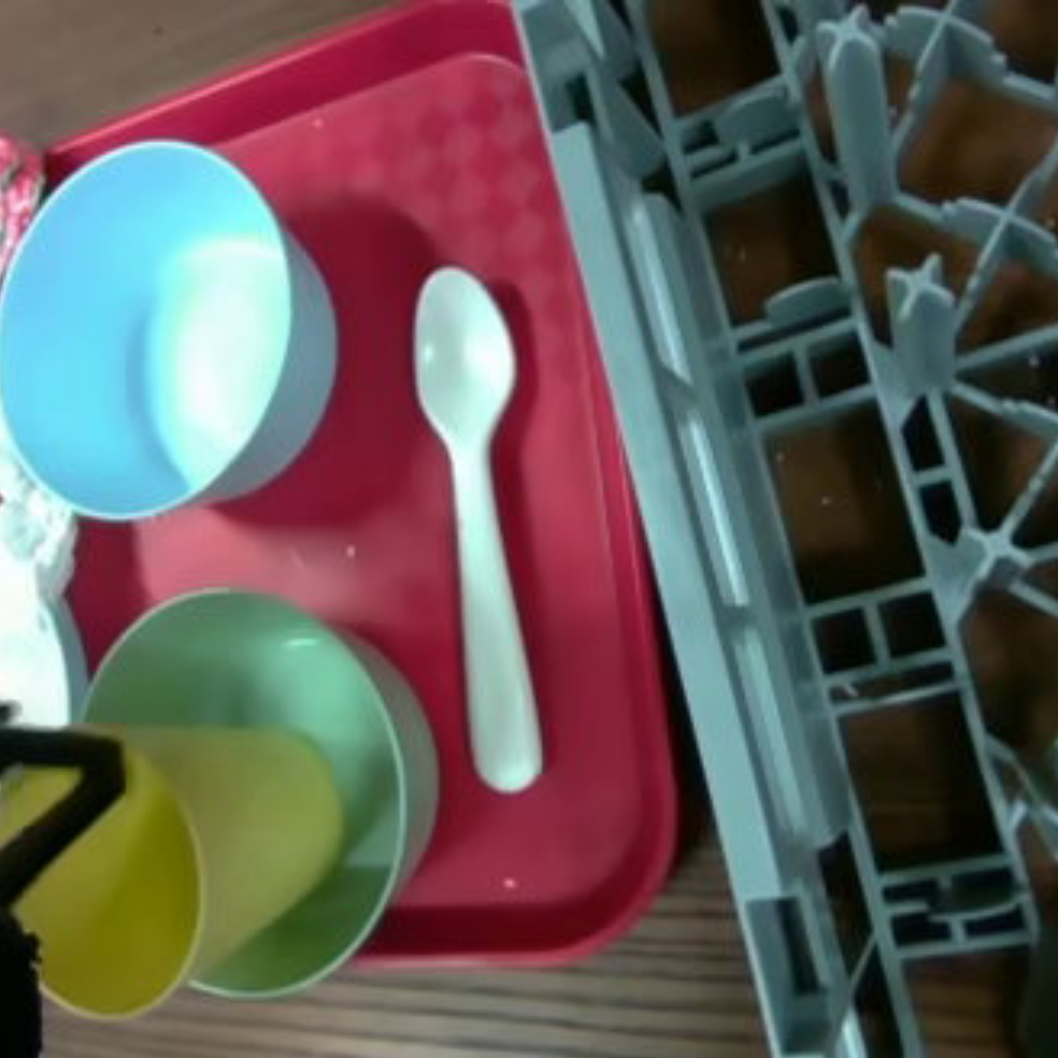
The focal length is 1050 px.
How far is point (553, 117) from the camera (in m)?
0.217
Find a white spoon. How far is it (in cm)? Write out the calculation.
Location: (479, 549)
Endpoints: (458, 268), (493, 789)
Span in the image = sqrt((493 - 458)^2 + (789 - 268)^2) = 522 px
Actual span: about 15.8 cm
Depth = focal length * actual span / span in the image = 1050 * 15.8 / 522 = 31.8 cm
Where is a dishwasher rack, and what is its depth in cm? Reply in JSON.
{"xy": [1056, 485], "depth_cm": 26.0}
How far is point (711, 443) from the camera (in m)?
0.228
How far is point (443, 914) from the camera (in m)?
0.326
